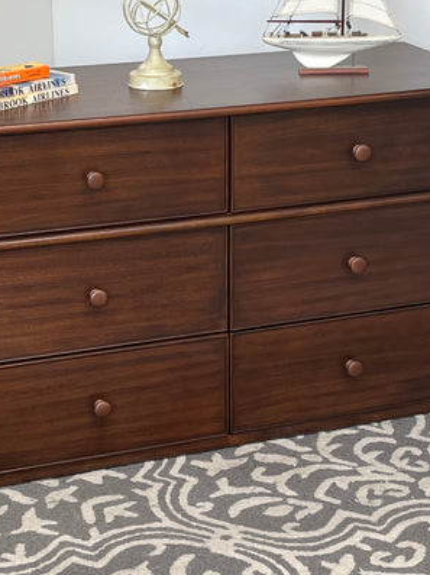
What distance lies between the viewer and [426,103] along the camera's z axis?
250 centimetres

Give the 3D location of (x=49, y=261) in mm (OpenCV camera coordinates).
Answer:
(-308, -49, 2323)

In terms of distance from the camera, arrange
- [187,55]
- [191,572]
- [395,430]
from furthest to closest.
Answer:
[187,55], [395,430], [191,572]

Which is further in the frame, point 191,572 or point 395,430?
point 395,430

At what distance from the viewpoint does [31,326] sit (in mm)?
2347

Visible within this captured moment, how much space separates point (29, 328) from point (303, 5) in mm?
898

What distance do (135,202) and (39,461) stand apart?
55cm

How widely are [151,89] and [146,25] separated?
5.1 inches

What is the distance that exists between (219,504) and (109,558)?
0.88ft

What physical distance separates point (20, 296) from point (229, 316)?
0.43 meters

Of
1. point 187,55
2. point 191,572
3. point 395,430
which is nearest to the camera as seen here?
point 191,572

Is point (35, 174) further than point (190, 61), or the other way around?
point (190, 61)

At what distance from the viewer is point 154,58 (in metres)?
2.46

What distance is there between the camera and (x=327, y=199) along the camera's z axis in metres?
2.50

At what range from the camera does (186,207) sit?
7.84 ft

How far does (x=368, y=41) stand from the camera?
2558 millimetres

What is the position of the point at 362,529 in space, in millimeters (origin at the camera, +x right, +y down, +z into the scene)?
(270, 442, 2291)

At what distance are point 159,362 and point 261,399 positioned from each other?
0.25m

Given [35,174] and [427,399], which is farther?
[427,399]

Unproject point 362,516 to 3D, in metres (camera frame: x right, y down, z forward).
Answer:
(0.28, 0.43, 2.34)

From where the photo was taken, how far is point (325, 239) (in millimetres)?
2526

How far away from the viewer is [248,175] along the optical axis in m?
2.41

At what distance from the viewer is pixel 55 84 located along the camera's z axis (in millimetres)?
2381
